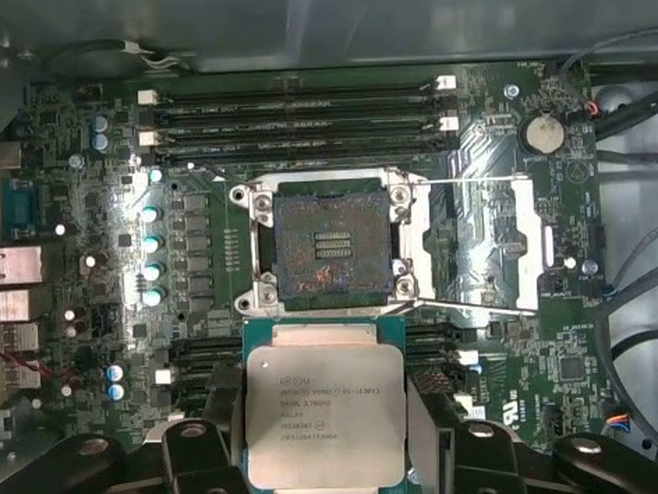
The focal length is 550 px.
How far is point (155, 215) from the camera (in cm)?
27.7
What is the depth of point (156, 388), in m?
0.277
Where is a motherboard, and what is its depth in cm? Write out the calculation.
Pixel: (190, 205)
Endpoints: (3, 270), (601, 254)
Apparent size = √((601 − 3)² + (270 − 254)²) = 598 px
True size ≈ 29.9 cm
Depth = focal length × true size / apparent size = 550 × 29.9 / 598 = 27.5 cm
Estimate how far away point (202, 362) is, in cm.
27.6
